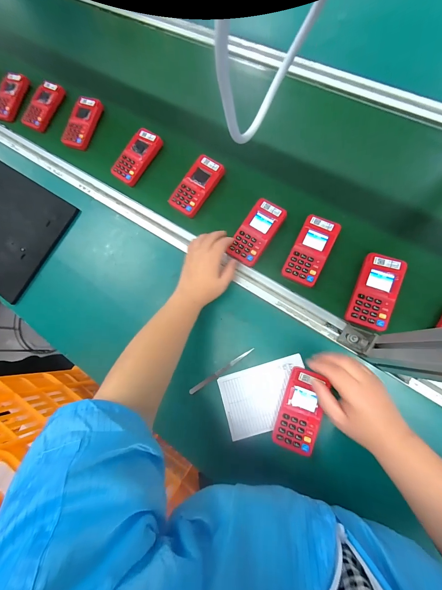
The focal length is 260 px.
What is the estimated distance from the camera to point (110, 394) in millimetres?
288

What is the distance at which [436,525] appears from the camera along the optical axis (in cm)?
26.7

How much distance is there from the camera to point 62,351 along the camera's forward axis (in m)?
0.533

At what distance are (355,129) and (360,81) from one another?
8.2cm

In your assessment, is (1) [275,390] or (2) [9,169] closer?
(1) [275,390]

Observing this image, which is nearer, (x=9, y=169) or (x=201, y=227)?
(x=201, y=227)

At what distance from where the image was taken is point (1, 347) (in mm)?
1301

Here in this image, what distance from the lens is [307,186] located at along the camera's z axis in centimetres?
52.9

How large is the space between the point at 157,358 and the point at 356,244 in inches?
16.63

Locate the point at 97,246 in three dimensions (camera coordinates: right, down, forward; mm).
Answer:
(-262, -102, 559)

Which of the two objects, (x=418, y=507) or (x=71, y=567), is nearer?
(x=71, y=567)

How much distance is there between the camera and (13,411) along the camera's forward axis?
421mm

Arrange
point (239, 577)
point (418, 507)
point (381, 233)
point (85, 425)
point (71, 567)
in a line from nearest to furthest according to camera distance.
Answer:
point (71, 567) → point (239, 577) → point (85, 425) → point (418, 507) → point (381, 233)

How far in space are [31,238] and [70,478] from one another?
54.1cm

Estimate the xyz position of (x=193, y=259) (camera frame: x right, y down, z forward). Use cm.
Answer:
(-4.5, -6.0, 44.3)

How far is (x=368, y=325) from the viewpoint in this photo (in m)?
0.426

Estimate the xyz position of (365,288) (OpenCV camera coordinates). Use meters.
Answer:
(0.241, -0.011, 0.440)

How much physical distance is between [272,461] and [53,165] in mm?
820

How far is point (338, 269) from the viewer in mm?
525

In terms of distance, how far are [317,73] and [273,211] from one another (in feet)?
1.037

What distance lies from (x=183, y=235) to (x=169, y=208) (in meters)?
0.070

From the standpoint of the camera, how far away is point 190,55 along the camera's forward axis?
591mm

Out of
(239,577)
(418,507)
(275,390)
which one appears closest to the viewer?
(239,577)
